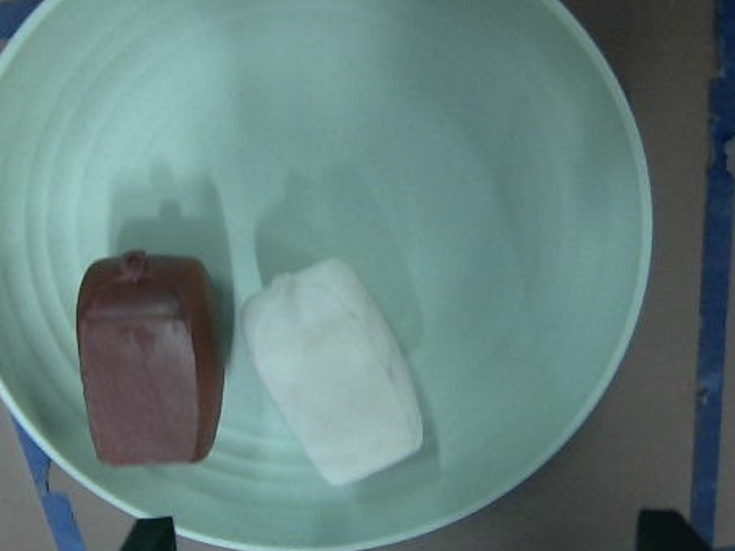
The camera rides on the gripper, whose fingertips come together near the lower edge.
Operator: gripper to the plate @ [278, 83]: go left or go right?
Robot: left
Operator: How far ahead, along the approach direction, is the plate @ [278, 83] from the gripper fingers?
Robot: 7 cm
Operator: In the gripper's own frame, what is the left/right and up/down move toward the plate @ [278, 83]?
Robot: left 3 cm, then up 10 cm
